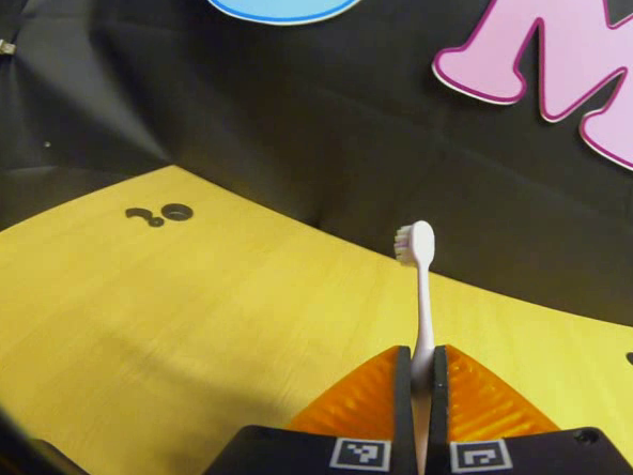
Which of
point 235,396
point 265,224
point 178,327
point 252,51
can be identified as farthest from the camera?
point 265,224

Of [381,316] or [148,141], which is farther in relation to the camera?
[148,141]

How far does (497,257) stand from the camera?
1.564 ft

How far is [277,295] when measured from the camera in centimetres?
42.6

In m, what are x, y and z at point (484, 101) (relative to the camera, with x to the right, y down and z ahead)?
(0.196, -0.189, 0.347)

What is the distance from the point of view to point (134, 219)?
0.474 meters

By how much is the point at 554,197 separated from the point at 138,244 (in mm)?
579

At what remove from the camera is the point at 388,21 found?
336mm

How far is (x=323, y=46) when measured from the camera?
1.272 feet

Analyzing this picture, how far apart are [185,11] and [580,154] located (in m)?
0.645

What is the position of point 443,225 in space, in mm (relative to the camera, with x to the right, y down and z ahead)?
(188, -19, 485)

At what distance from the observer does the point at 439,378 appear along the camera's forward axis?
0.353 feet

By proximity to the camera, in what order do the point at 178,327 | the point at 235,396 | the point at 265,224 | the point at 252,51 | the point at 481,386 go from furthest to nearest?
the point at 265,224 > the point at 252,51 > the point at 178,327 > the point at 235,396 > the point at 481,386

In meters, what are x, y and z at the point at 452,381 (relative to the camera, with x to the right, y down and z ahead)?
(0.043, 0.060, 0.105)

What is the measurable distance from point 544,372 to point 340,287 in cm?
31.5

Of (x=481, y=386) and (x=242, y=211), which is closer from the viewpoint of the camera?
(x=481, y=386)

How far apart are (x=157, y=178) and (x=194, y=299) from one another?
0.342m

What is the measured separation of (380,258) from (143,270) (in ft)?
1.209

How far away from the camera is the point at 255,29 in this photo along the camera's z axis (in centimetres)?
40.1

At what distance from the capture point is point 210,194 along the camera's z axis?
23.95 inches

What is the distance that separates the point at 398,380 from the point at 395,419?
24mm

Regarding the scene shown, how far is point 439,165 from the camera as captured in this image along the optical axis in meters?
0.428

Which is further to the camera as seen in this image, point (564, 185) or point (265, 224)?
point (265, 224)
